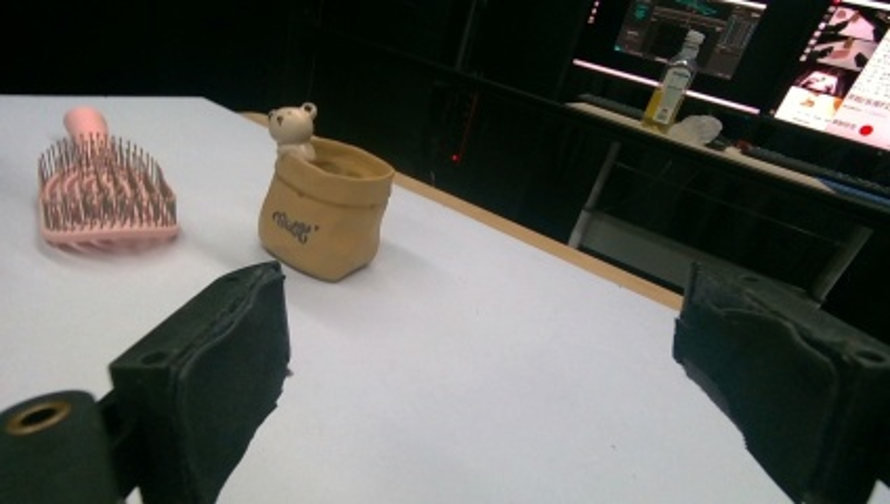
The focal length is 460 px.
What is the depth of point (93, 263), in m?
0.264
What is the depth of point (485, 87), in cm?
116.1
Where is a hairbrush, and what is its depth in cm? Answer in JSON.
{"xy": [103, 190], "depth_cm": 28.2}
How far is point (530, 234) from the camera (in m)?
0.551
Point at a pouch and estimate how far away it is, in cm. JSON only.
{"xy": [324, 211], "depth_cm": 28.6}
